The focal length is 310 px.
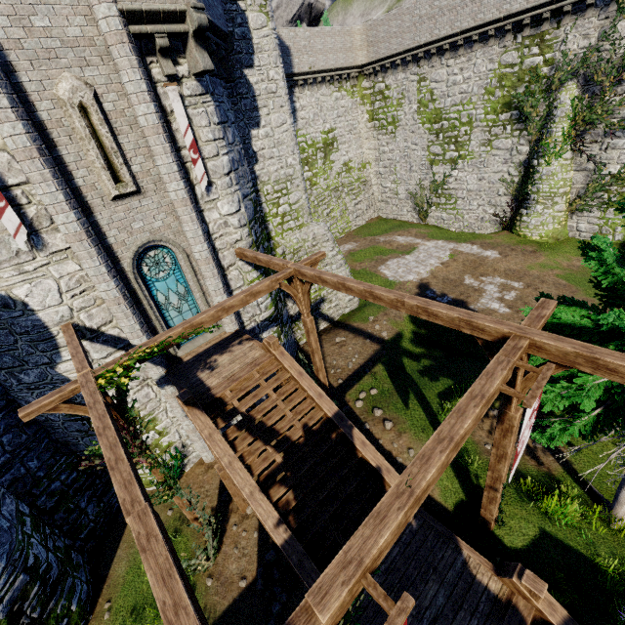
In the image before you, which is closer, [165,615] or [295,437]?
[165,615]

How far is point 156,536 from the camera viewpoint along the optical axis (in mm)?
3492

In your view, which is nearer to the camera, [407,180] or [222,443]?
[222,443]

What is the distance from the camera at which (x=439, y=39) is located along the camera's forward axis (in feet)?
72.4

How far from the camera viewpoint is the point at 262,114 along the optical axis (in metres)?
14.4

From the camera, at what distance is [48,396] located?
6.16 m

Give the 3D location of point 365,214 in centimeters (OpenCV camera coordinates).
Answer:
(545, -1005, 3200)

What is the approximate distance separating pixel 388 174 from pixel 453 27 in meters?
11.3

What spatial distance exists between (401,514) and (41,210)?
1017cm

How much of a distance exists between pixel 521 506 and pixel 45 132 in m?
15.6

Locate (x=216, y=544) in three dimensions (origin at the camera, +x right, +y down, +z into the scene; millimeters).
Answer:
(-3081, 7428, 10008)

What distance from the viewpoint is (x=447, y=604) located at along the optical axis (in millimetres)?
6535

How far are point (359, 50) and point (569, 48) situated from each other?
49.9 ft

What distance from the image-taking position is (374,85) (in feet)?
90.2

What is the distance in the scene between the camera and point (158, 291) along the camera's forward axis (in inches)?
412

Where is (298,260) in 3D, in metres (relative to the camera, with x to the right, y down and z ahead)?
(-0.80, -2.94, 17.56)

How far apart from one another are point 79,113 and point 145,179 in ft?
6.36

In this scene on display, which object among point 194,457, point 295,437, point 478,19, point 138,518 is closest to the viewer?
point 138,518

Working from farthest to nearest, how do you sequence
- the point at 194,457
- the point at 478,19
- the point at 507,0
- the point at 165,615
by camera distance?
the point at 478,19, the point at 507,0, the point at 194,457, the point at 165,615

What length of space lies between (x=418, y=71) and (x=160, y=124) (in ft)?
80.1

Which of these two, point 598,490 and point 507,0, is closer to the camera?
point 598,490

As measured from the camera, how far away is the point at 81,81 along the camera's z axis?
7629 mm

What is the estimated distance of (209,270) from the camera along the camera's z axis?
10.7 metres
